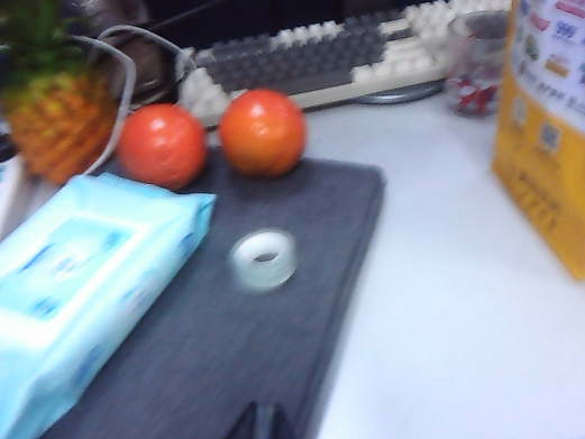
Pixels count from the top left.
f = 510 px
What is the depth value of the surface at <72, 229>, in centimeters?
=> It's about 38.8 centimeters away.
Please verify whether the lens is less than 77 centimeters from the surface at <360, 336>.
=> yes
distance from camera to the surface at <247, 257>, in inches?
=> I'd say 15.0 inches.
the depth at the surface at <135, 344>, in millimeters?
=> That's 351 millimeters.
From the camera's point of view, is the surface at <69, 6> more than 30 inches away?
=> no
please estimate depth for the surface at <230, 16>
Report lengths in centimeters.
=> I'd say 68.1 centimeters.
